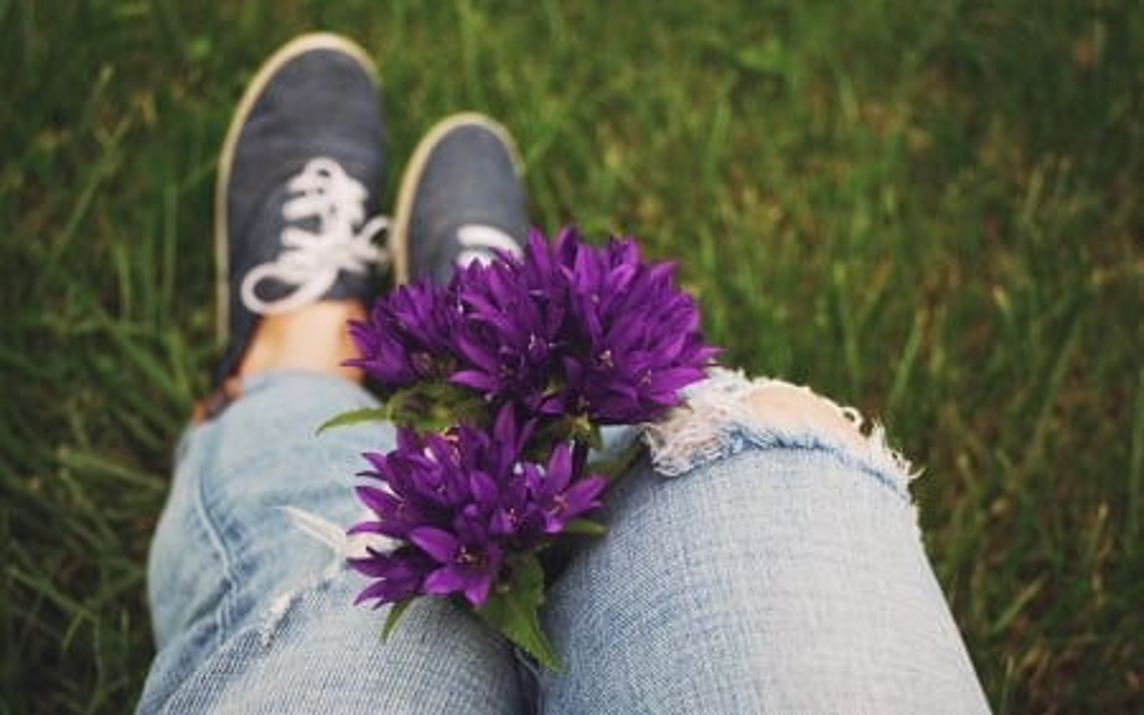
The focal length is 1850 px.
What's the minimum gripper opening that fits around the gray sneaker at (298,189), in cm? Use a full sentence.
Answer: The width across the gray sneaker at (298,189) works out to 9.2 centimetres.
What length does the purple flower at (578,332) have, in cm? Use a full sentence.
Answer: The physical length of the purple flower at (578,332) comes to roughly 8.8 centimetres.
Estimate the true distance between the gray sneaker at (298,189) and the purple flower at (578,332). [cm] Use a full sentence.
Answer: Taking depth into account, the gray sneaker at (298,189) and the purple flower at (578,332) are 44.0 centimetres apart.
If I drew a straight line from the ripped jeans at (629,609) to the purple flower bouquet at (509,418), how long would it be, in cm? Use a full sentence.
Answer: The actual distance between the ripped jeans at (629,609) and the purple flower bouquet at (509,418) is close to 8.5 centimetres.
Which one is closer to the lens, the gray sneaker at (298,189) or the purple flower at (578,332), in this image? Use a full sentence.
Answer: Measured from the camera, the closer of the gray sneaker at (298,189) and the purple flower at (578,332) is the purple flower.
